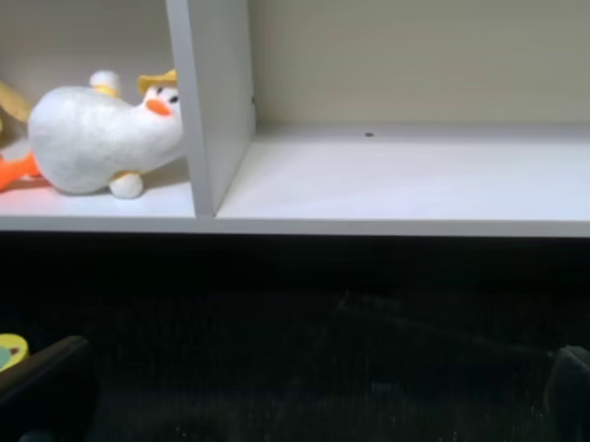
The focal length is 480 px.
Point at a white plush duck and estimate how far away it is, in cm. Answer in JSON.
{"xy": [100, 140], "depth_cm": 32.8}
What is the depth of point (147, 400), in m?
0.290
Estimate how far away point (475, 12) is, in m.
0.423
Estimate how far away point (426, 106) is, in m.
0.463
